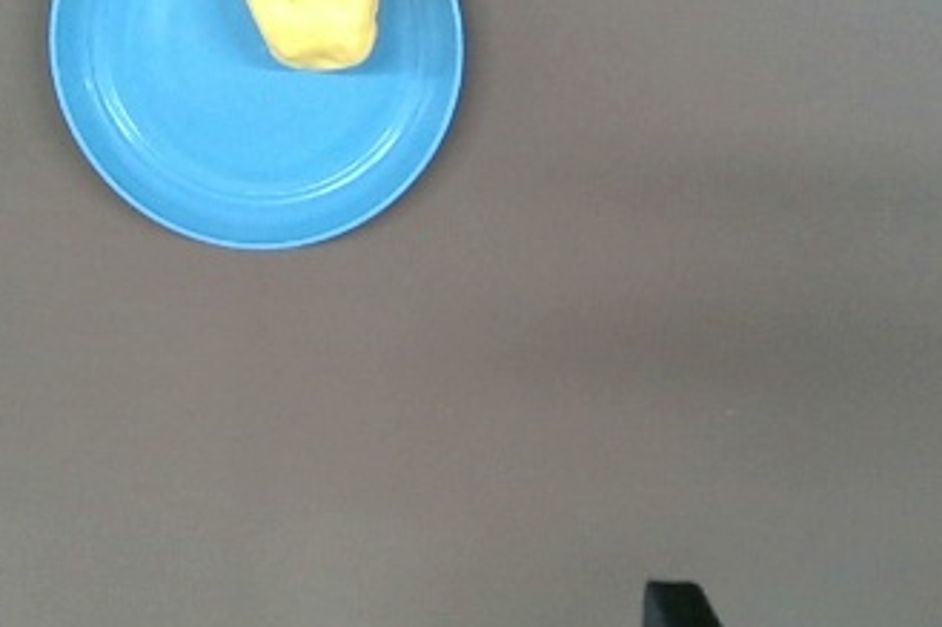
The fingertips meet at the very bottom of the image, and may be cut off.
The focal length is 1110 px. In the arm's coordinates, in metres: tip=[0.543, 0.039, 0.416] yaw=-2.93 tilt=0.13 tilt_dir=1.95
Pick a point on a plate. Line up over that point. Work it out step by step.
Plate: pixel (241, 150)
Going straight down, the gripper lands at: (351, 120)
Offset right in the picture ≈ -0.056 m
Offset up in the picture ≈ -0.014 m
Picture right, in the arm's axes = (cos(yaw), sin(yaw)) = (cos(-2.93), sin(-2.93)) = (-0.978, -0.210)
Picture up, in the arm's axes = (-sin(yaw), cos(yaw)) = (0.210, -0.978)
Move = offset right * picture right + offset up * picture up = -0.056 * (-0.978, -0.210) + (-0.014) * (0.210, -0.978) = (0.052, 0.025) m
New position = tip + move = (0.543, 0.039) + (0.052, 0.025) = (0.595, 0.064) m
Length of the move = sqrt(0.052^2 + 0.025^2) = 0.058 m
Lined up before the move (within 0.02 m)? 0.058 >= 0.02, so no
